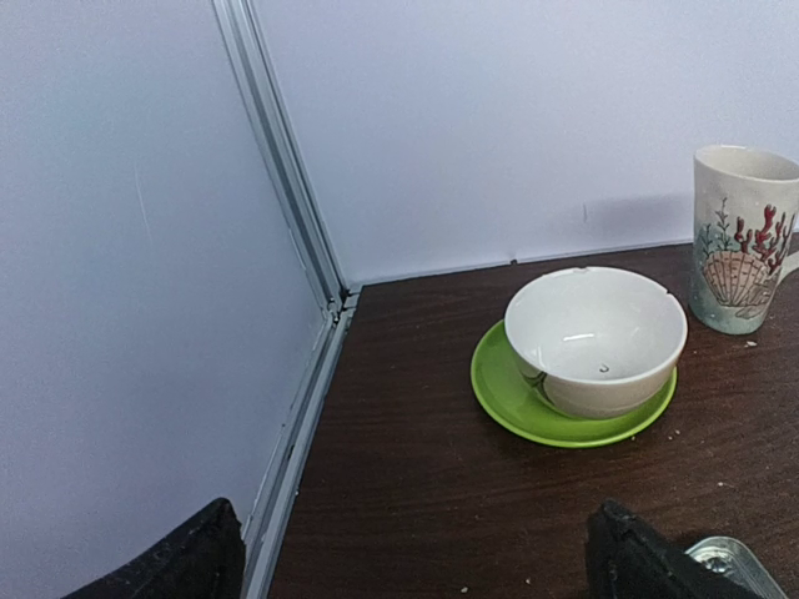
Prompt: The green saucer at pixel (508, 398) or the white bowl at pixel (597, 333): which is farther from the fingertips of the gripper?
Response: white bowl

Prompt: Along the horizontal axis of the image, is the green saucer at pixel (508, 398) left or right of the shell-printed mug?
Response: left

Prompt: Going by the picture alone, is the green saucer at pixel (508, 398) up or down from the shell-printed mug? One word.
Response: down

